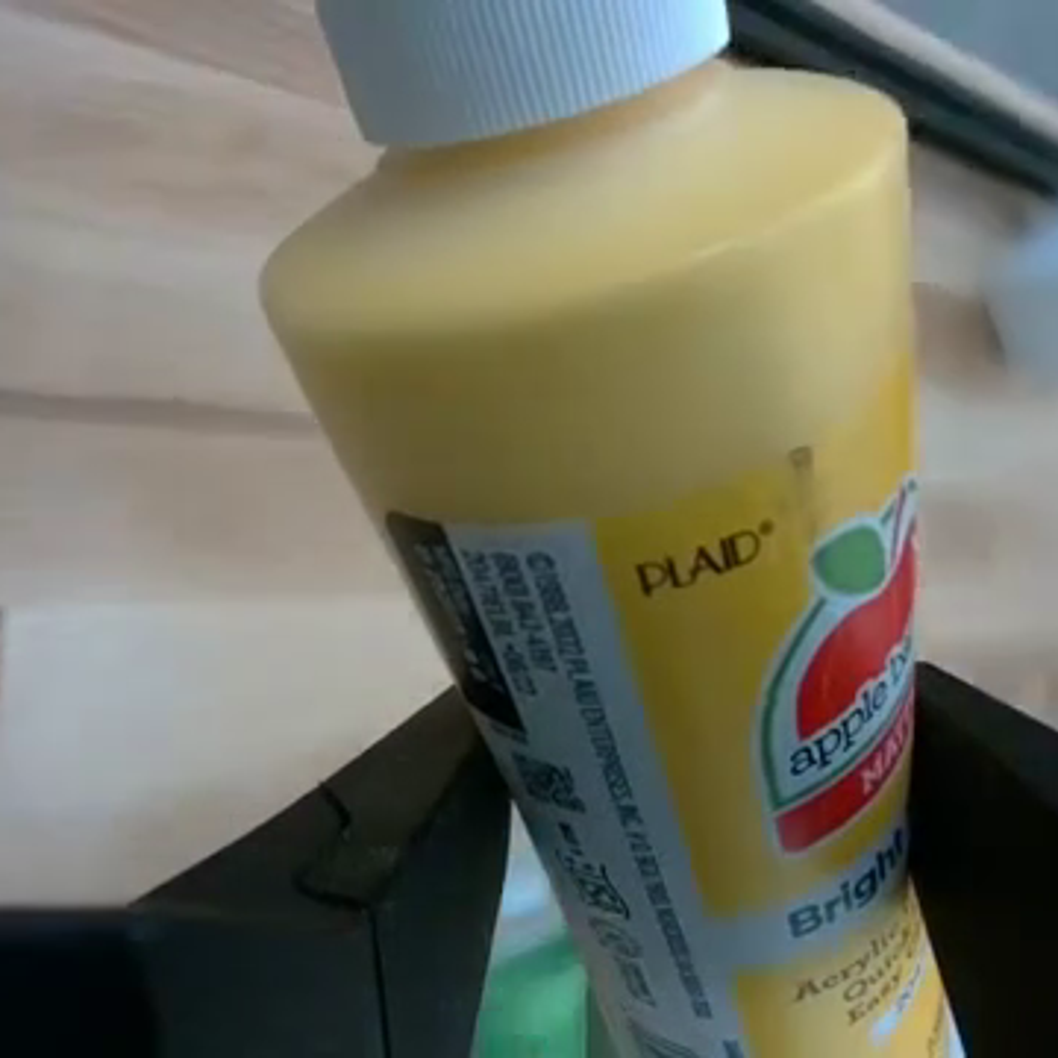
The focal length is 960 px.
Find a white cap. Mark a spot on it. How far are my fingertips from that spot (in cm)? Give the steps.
Where the fingertips would meet: pixel (693, 706), depth ≈ 11.0 cm
White cap: pixel (462, 69), depth ≈ 5.8 cm
Forward = object depth − fingertip depth = 5.8 − 11.0 = -5.2 cm
Right of the fingertips ≈ -1.9 cm
Down from the fingertips ≈ -4.8 cm
Straight-line distance = √(forward² + right² + down²) = √((-5.2)² + (-1.9)² + (-4.8)²) = 7.3 cm
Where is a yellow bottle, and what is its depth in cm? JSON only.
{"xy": [586, 307], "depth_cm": 5.6}
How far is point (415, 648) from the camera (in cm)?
29.1
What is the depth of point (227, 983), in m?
0.04
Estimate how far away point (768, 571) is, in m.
0.07
